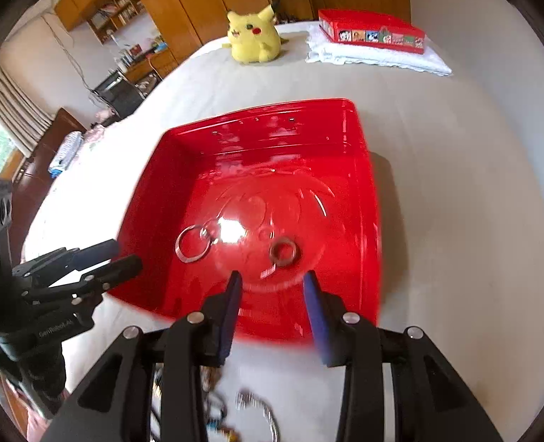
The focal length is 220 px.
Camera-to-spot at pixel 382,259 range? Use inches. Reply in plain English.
It's about 7.2 inches away.

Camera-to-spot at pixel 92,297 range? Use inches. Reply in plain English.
It's about 3.9 inches away.

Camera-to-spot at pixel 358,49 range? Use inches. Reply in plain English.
It's about 13.2 inches away.

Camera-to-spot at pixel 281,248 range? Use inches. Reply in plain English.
It's about 8.4 inches away.

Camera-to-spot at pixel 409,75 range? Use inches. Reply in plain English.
It's about 12.1 inches away.

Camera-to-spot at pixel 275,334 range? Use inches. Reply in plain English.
It's about 7.0 inches away.

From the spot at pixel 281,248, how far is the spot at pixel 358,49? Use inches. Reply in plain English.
approx 17.8 inches

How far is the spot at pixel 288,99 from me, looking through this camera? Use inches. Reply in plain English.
It's roughly 13.0 inches from the lens.

